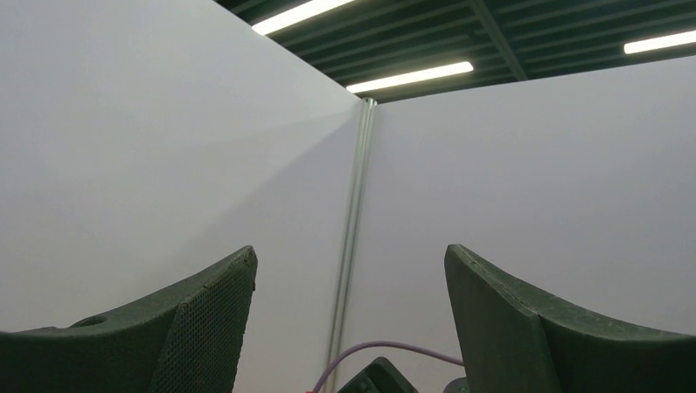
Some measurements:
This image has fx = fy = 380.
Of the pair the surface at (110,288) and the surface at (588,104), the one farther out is the surface at (588,104).
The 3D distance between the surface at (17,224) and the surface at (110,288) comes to 15.2 centimetres.
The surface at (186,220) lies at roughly 68.5 centimetres from the camera.
